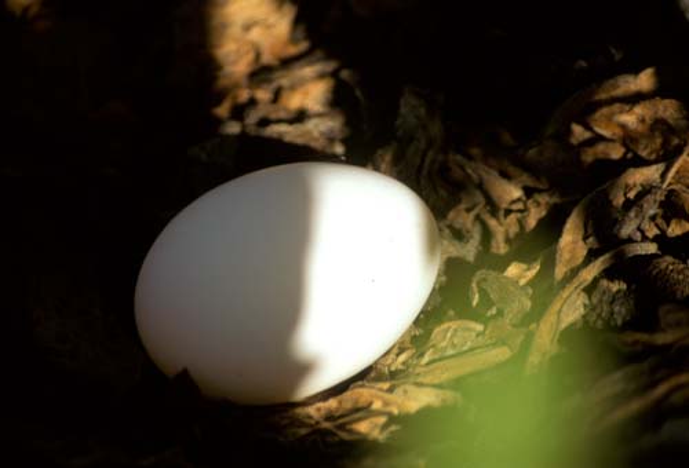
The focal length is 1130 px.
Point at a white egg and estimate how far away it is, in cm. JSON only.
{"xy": [287, 281], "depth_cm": 20.7}
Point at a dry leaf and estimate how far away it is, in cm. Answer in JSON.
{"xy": [363, 410], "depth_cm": 22.3}
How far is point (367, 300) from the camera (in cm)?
21.1
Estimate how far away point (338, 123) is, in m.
0.267
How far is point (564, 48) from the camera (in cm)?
25.9
